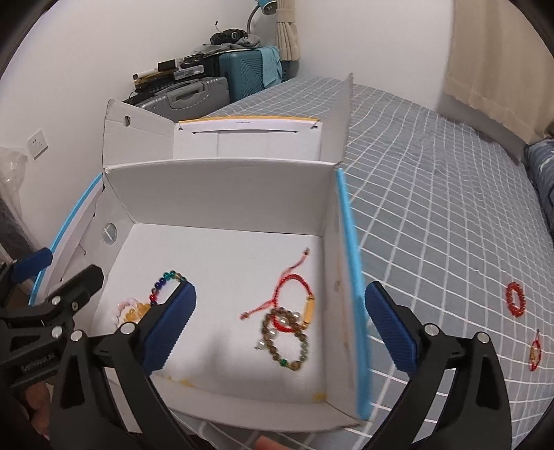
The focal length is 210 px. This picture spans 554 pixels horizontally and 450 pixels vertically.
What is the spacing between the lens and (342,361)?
0.132 m

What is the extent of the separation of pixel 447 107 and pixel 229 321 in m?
1.248

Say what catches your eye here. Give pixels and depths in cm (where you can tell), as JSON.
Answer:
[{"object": "small red bracelet", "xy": [535, 351]}, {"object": "bed", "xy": [433, 208], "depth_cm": 36.8}]

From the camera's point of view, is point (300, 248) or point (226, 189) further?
point (300, 248)

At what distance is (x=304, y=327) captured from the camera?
21.6 centimetres

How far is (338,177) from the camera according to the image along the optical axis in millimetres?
209

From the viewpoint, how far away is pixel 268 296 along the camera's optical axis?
24.4 centimetres

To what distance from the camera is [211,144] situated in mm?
435

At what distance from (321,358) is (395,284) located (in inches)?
5.44

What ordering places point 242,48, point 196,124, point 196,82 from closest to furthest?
point 196,124 < point 196,82 < point 242,48

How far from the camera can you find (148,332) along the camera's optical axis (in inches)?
2.43

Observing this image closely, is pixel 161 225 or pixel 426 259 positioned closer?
pixel 426 259

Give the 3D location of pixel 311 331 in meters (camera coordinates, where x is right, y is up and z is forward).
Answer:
(0.032, -0.119, 0.215)

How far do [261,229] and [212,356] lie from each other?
182mm

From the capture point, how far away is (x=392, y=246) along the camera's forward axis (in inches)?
11.64

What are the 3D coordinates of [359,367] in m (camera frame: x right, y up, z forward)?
(0.045, -0.083, 0.099)

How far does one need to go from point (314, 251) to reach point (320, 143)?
0.257m

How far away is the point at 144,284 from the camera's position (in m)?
0.245
